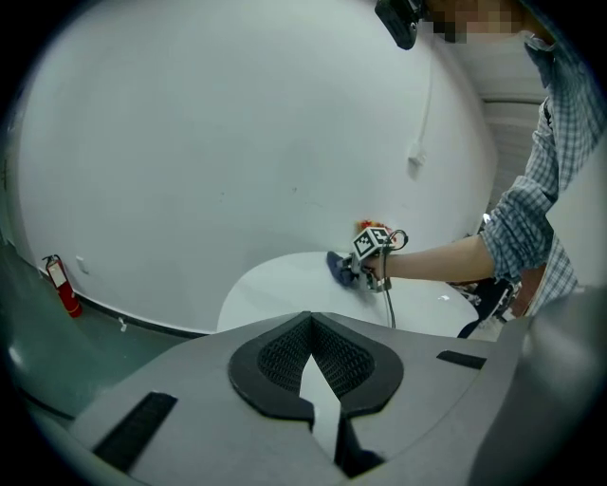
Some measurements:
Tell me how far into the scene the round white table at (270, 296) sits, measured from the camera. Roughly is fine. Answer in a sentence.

It's roughly 309 millimeters from the lens.

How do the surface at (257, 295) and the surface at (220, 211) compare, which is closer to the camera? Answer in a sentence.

The surface at (257, 295) is nearer.

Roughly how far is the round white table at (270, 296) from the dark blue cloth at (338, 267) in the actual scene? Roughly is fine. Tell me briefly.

Looks like 251 millimeters.

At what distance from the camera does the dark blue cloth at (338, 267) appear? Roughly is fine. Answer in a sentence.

The depth is 471 millimeters.

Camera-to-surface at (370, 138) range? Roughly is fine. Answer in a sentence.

It's 475 millimeters away.

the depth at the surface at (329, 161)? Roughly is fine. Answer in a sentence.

It's 486 millimeters away.

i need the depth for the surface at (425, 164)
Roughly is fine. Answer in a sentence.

It's about 581 millimeters away.

